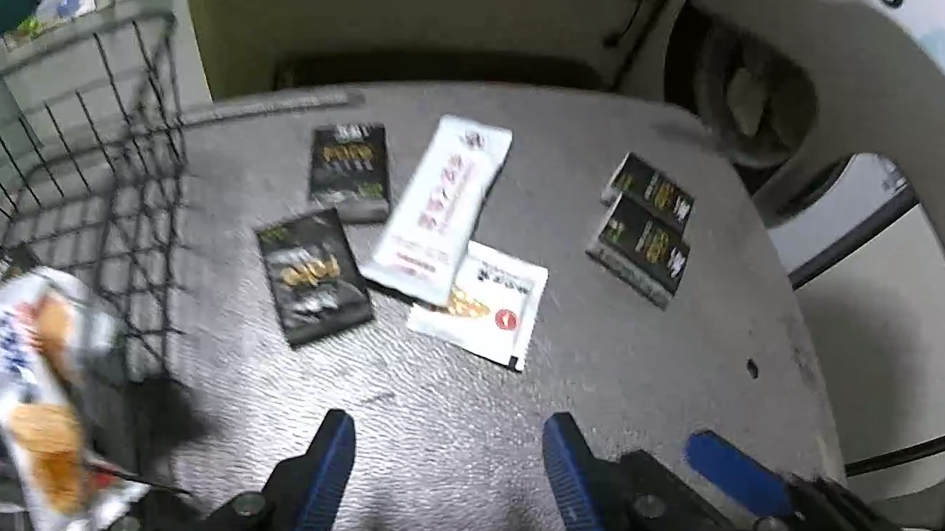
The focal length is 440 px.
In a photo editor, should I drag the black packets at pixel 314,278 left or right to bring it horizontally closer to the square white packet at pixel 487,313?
right
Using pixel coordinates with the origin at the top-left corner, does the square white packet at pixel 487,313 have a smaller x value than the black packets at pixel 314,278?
no
